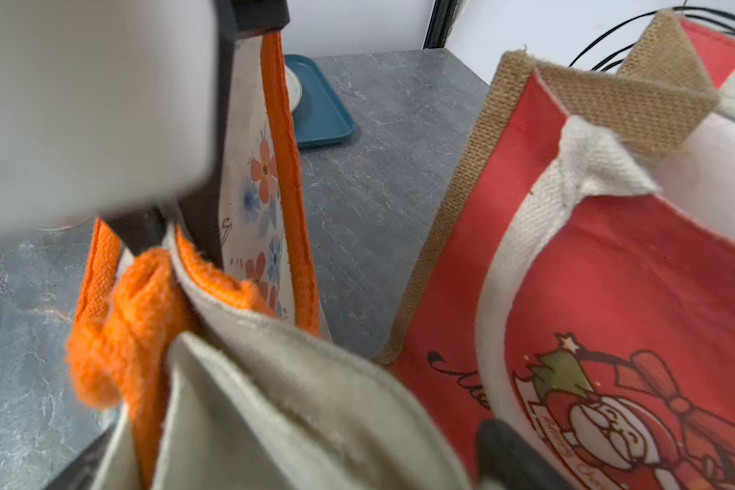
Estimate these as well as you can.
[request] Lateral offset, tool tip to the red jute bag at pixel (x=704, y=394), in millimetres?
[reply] right: 157 mm
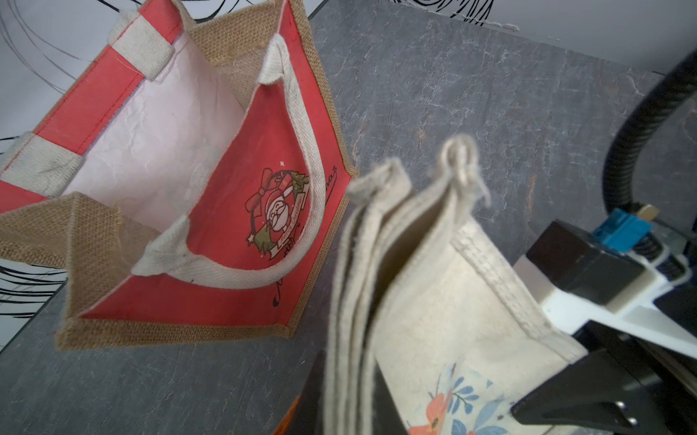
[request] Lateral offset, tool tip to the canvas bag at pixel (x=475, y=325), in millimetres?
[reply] right: 68 mm
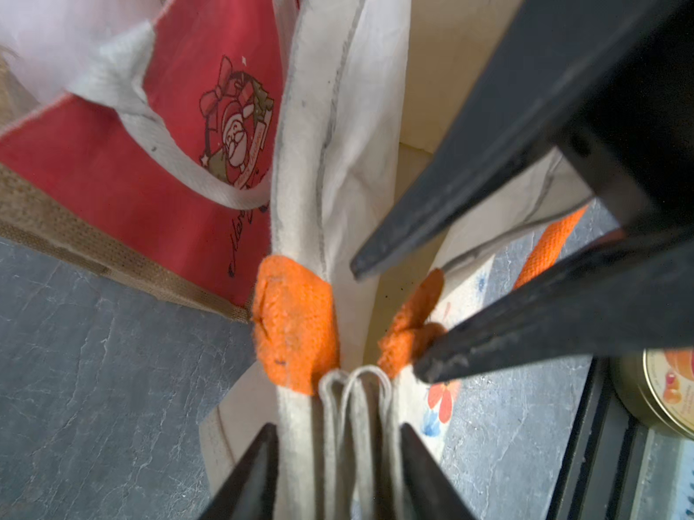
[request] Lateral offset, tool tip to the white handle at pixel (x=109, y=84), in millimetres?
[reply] left: 77 mm
